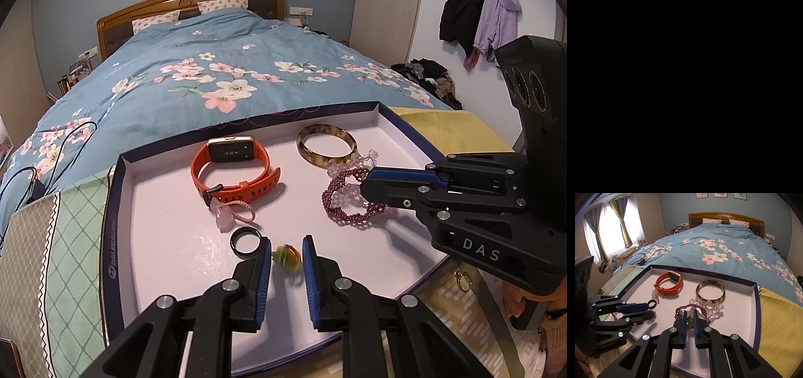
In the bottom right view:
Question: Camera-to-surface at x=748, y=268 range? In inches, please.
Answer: 14.1 inches

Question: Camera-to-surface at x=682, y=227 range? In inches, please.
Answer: 77.1 inches

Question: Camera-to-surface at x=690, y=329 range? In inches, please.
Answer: 5.2 inches

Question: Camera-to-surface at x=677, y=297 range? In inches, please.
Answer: 7.2 inches

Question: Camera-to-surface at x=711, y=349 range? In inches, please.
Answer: 2.2 inches

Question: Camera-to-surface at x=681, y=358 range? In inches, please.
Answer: 4.0 inches

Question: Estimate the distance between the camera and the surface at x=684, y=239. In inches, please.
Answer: 31.7 inches

